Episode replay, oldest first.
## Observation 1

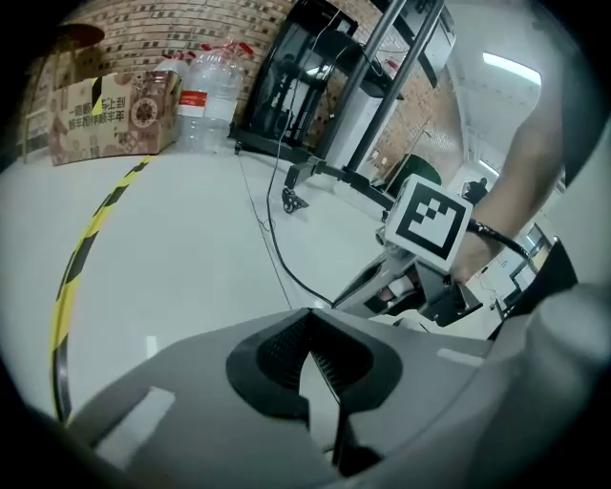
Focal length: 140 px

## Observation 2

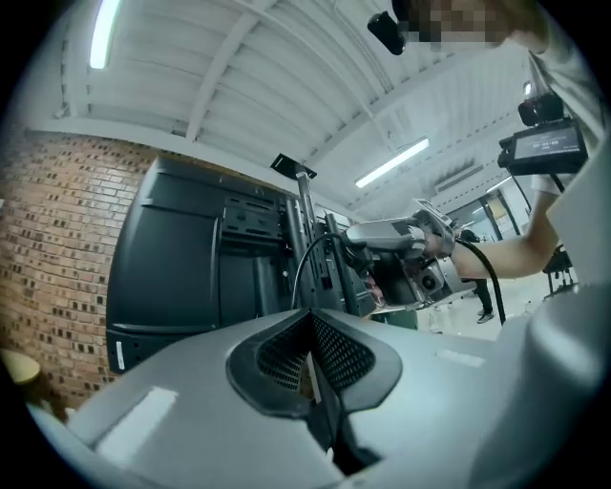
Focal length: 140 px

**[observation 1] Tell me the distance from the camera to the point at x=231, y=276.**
20.3 cm

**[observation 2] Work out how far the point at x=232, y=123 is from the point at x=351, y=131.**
134.2 cm

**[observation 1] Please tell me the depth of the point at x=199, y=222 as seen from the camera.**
24.6 cm

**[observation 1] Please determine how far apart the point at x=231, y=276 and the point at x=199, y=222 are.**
13.8 cm

